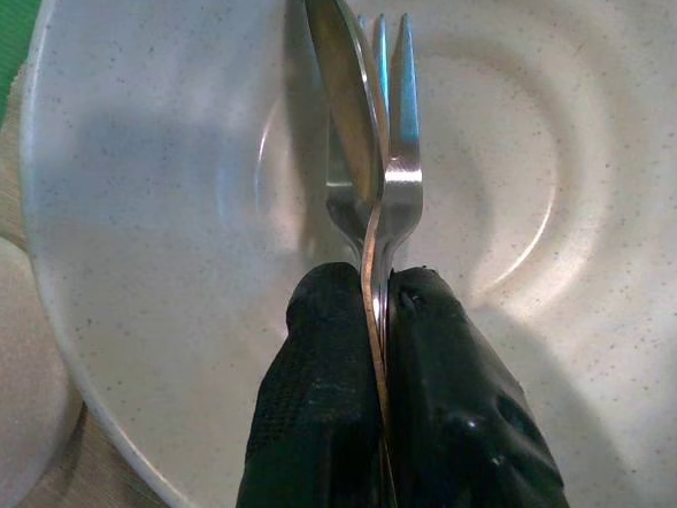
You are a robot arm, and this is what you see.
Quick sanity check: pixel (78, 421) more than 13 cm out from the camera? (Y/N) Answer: Y
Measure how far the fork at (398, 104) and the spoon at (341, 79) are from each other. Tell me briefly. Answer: The estimated distance from the spoon at (341, 79) to the fork at (398, 104) is 1.4 cm.
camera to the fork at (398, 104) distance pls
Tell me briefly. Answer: The estimated depth of the fork at (398, 104) from the camera is 10.9 cm.
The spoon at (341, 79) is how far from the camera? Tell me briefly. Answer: The range from the camera to the spoon at (341, 79) is 10.9 cm.
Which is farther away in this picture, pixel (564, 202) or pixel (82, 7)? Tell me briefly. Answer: When pixel (564, 202) and pixel (82, 7) are compared by camera distance, the farther is pixel (564, 202).
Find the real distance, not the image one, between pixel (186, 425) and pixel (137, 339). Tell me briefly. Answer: The straight-line distance between pixel (186, 425) and pixel (137, 339) is 2.4 cm.
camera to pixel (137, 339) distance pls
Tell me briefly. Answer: Pixel (137, 339) has a depth from the camera of 11.4 cm.
